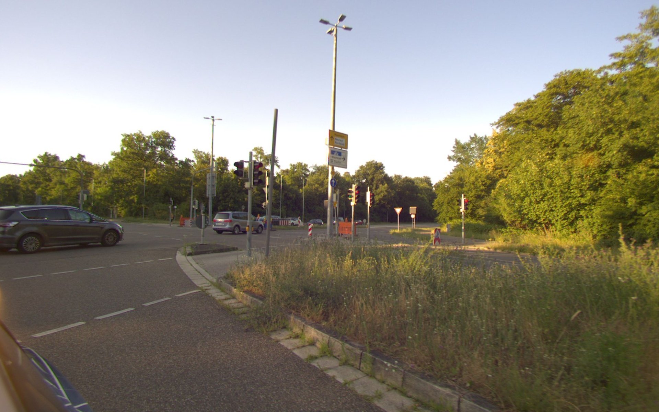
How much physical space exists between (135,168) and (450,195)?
63.3 metres

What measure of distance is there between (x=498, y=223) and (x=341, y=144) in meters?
20.9

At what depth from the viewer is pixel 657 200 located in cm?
1904

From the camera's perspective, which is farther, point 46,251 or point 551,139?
point 551,139

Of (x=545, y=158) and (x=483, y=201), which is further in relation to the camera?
(x=483, y=201)

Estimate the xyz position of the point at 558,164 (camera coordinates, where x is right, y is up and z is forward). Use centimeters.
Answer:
(1594, 263, 2333)

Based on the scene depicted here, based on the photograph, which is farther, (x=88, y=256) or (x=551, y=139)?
(x=551, y=139)

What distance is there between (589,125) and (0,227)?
3328 cm

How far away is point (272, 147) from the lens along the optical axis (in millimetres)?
7210

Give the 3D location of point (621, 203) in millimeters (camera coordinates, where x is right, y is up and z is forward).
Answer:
(17593, 75, 20265)

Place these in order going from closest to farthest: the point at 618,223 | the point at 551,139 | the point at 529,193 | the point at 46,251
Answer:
1. the point at 46,251
2. the point at 618,223
3. the point at 529,193
4. the point at 551,139

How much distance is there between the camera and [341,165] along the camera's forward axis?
22602 mm

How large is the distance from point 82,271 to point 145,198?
224ft

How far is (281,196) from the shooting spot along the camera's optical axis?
253ft

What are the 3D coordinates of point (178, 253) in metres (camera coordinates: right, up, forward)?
(-5.19, -1.70, 12.23)

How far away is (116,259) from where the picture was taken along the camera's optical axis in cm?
1053

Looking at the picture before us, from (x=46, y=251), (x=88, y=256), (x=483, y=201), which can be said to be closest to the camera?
(x=88, y=256)

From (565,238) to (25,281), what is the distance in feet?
90.9

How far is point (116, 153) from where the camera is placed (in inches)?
2873

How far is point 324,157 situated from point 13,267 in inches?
625

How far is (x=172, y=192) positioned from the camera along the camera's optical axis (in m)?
72.5

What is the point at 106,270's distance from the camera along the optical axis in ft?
27.8

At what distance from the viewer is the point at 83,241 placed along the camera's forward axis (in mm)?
13214
